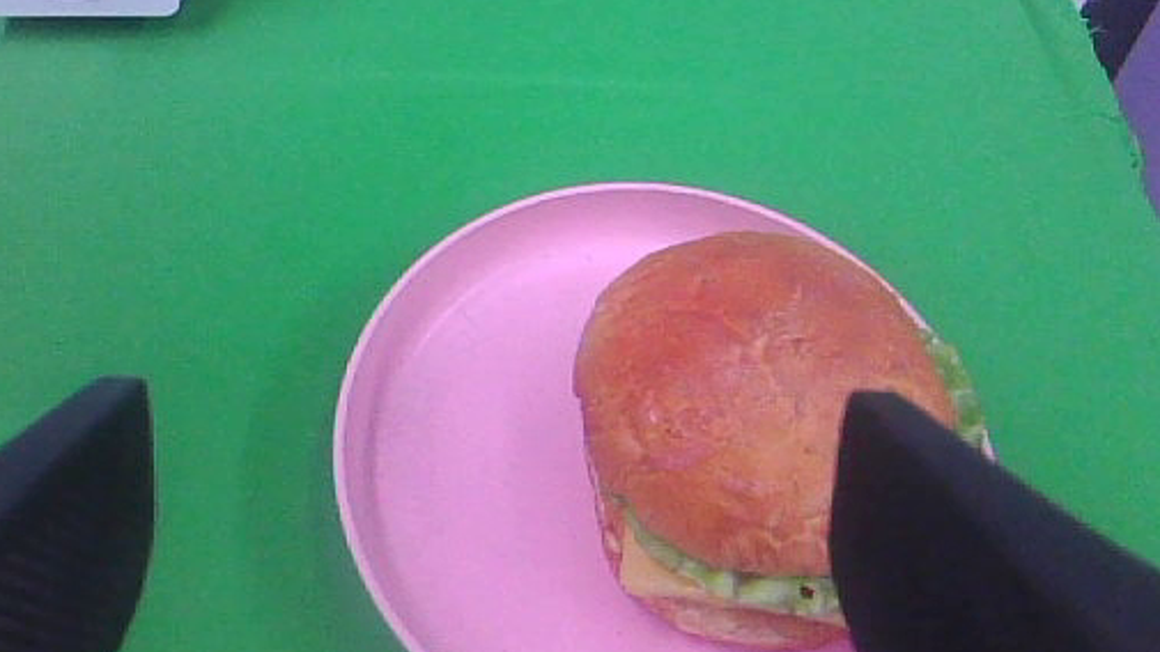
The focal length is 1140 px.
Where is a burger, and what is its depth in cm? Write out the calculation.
Location: (743, 407)
Opposite edges: (622, 589), (872, 274)
Apparent span = sqrt((872 - 622)^2 + (589 - 274)^2) = 402 px
True span ≈ 11.4 cm
Depth = focal length * true span / apparent span = 1140 * 11.4 / 402 = 32.3 cm
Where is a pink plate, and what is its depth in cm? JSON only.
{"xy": [446, 451], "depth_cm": 38.1}
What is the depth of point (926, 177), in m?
0.474
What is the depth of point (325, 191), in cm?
46.9
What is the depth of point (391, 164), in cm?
47.9
